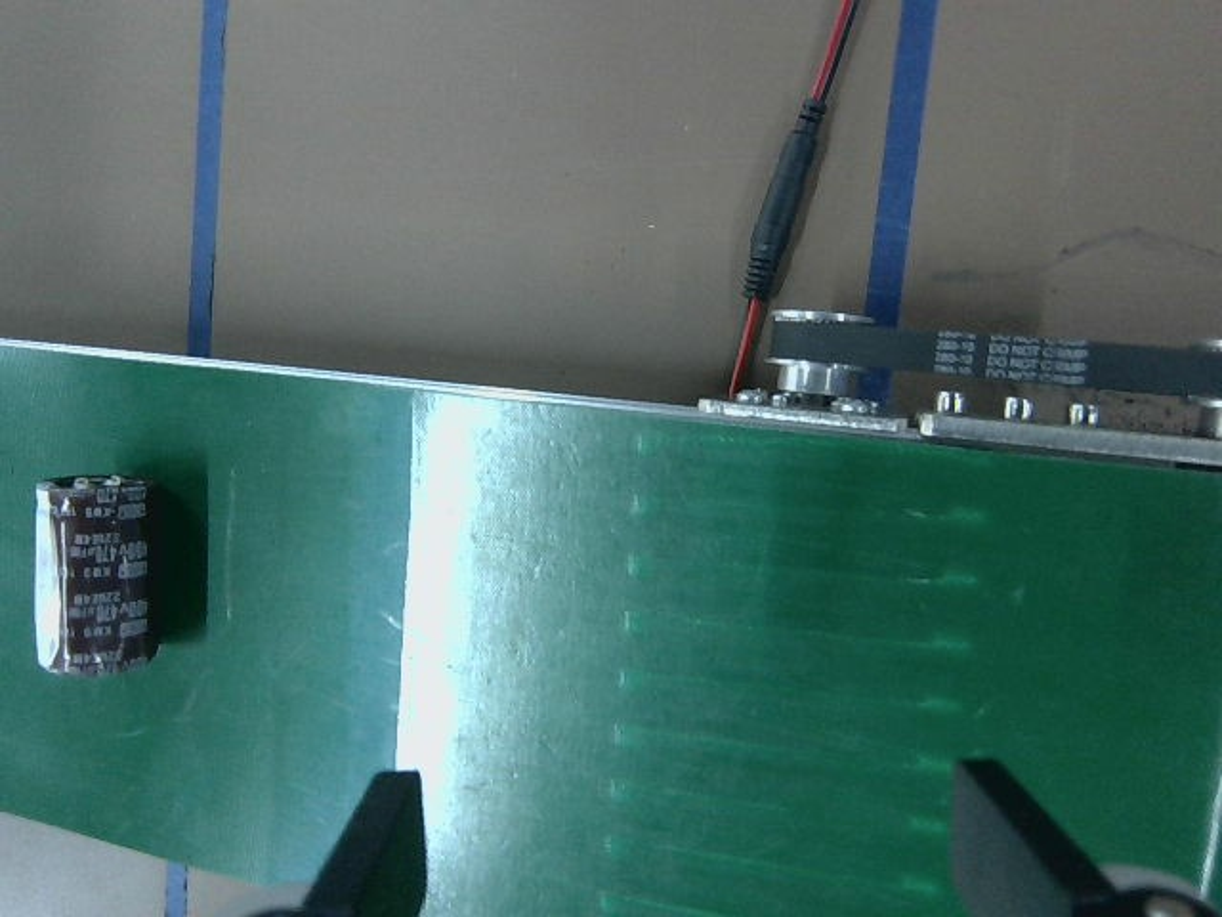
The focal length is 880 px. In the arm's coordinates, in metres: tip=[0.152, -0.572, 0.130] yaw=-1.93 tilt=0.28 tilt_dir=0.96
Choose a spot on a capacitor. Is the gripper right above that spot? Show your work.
Capacitor: pixel (96, 619)
Going straight down, the gripper lands at: (730, 691)
Offset right in the picture: about -0.175 m
Offset up in the picture: about 0.013 m
Picture right, in the arm's axes = (cos(yaw), sin(yaw)) = (cos(-1.93), sin(-1.93)) = (-0.352, -0.936)
Picture up, in the arm's axes = (-sin(yaw), cos(yaw)) = (0.936, -0.352)
Move = offset right * picture right + offset up * picture up = -0.175 * (-0.352, -0.936) + 0.013 * (0.936, -0.352) = (0.074, 0.159) m
Goal = tip + move = (0.152, -0.572) + (0.074, 0.159) = (0.226, -0.413) m
Length of the move = sqrt(0.074^2 + 0.159^2) = 0.175 m
Lined up (within 0.02 m)? 0.175 >= 0.02, so no
